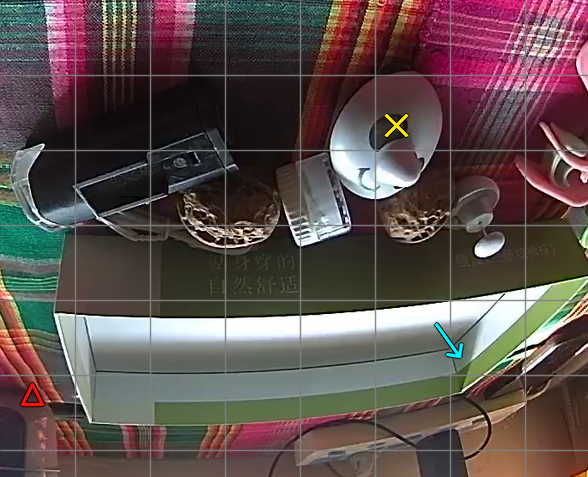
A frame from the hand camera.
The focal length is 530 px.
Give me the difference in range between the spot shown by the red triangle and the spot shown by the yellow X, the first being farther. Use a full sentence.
Subtracting the depth of the spot shown by the yellow X from that of the spot shown by the red triangle gives 197 millimeters.
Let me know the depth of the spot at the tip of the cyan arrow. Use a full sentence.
Measured from the camera, the spot at the tip of the cyan arrow is 350 millimeters away.
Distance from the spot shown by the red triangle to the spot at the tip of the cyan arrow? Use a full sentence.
The estimated distance from the spot shown by the red triangle to the spot at the tip of the cyan arrow is 299 millimeters.
